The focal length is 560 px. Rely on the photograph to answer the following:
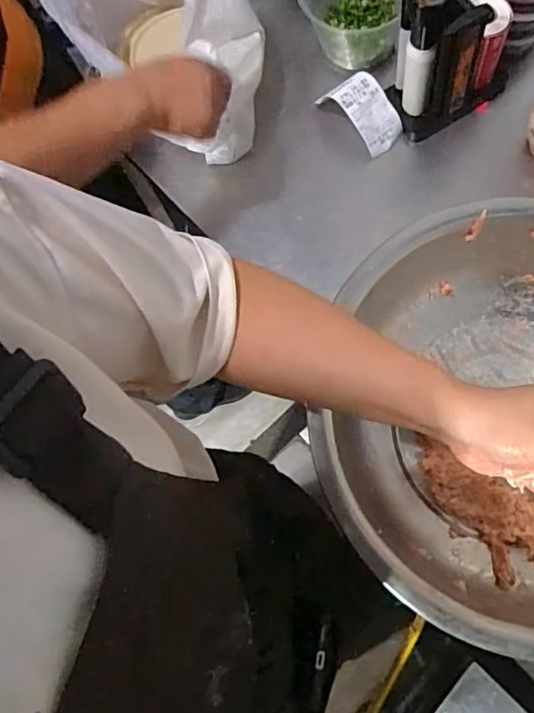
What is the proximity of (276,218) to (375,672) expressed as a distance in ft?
3.067

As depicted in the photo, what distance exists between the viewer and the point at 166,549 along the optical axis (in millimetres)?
292

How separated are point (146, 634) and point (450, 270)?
402mm

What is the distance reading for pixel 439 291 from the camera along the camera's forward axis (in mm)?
553

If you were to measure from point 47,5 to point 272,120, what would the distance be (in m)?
0.242

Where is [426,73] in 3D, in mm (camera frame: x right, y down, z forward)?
(179, -313, 582)

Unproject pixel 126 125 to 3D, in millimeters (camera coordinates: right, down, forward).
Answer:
(-115, -201, 498)

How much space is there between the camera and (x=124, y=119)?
492 mm

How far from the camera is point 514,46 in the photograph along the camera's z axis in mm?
628

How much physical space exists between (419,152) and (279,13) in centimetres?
32.7

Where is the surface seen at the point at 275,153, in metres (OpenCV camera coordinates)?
(0.015, -0.243, 0.662)

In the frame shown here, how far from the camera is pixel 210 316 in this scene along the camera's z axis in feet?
1.141

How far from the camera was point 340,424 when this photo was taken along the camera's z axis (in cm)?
53.7

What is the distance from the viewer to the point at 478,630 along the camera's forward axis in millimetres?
397

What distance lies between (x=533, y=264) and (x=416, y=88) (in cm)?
25.4

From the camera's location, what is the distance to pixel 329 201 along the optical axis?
64.0 centimetres

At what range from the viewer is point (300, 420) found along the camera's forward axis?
127.6 centimetres
